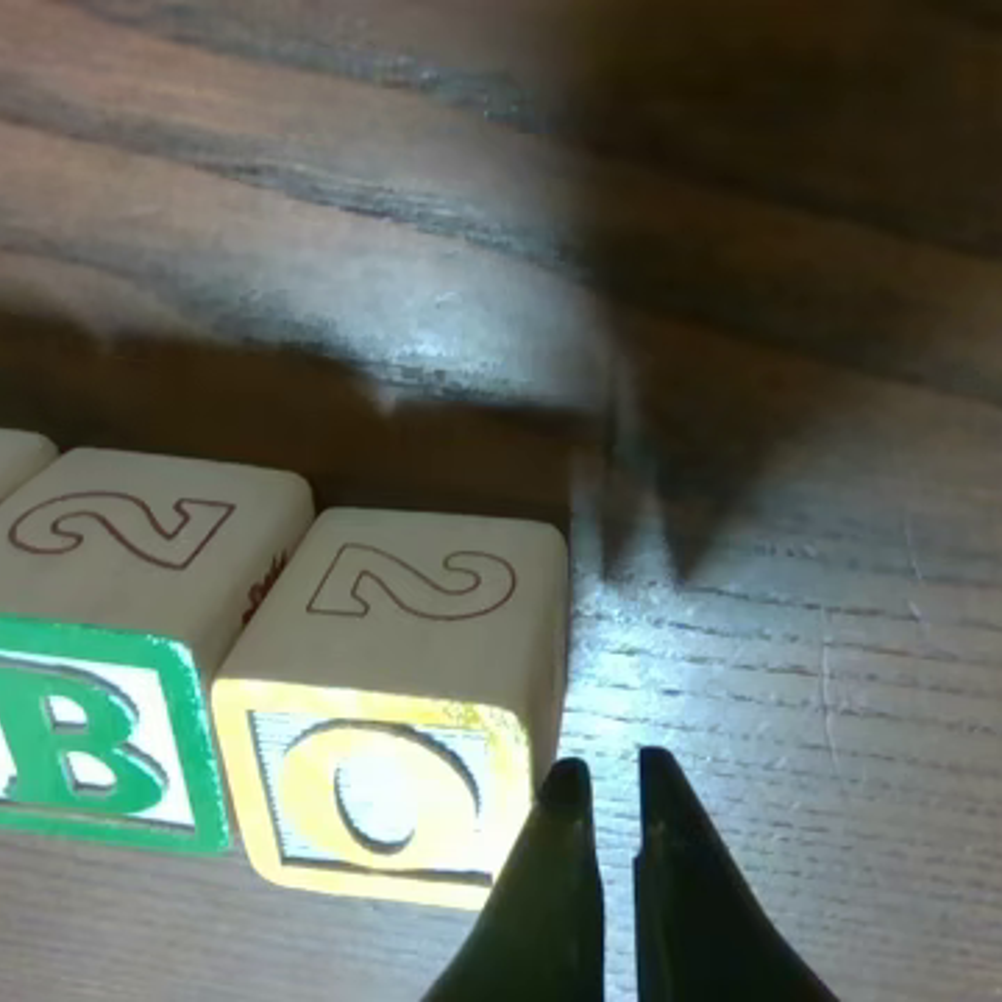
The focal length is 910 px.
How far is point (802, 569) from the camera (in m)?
0.105
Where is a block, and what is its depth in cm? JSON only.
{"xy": [388, 691], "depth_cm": 8.0}
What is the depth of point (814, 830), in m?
0.127
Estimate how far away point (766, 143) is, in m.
0.082
